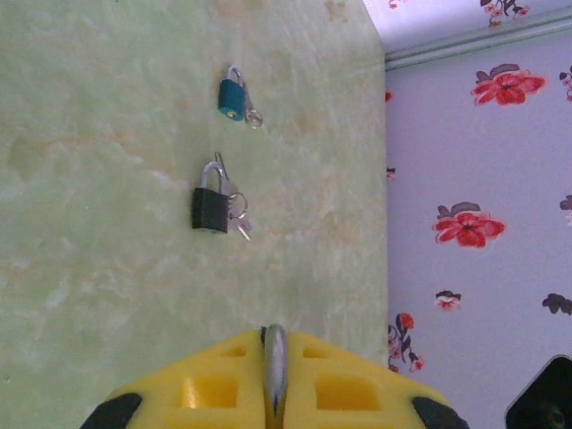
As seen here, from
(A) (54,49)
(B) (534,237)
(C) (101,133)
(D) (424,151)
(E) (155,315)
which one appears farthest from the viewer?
(D) (424,151)

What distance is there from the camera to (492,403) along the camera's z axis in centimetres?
67.4

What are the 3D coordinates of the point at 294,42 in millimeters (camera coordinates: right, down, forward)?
(9, -191, 437)

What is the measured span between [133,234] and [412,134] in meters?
0.708

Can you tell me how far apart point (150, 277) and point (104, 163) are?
0.236 ft

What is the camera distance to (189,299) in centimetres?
26.6

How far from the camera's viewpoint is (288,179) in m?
0.405

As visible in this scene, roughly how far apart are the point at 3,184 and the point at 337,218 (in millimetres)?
403

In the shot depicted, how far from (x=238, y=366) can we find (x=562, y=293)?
749mm

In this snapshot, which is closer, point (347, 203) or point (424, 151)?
point (347, 203)

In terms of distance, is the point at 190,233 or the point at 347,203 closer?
the point at 190,233

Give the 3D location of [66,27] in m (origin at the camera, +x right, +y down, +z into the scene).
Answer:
(-0.111, -0.095, 0.194)

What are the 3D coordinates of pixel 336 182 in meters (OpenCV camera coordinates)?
(0.065, -0.043, 0.525)

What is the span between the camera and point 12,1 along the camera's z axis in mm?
171

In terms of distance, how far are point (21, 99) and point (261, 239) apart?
21.5 cm

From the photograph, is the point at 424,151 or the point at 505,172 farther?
the point at 424,151

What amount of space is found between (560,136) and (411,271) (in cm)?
34.7

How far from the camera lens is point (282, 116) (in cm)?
40.0

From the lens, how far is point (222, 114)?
0.310 metres

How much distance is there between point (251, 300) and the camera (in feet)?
1.090

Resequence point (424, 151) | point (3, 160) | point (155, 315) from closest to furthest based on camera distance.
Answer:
point (3, 160)
point (155, 315)
point (424, 151)

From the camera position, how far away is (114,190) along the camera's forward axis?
216mm

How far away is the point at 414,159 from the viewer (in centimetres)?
80.8
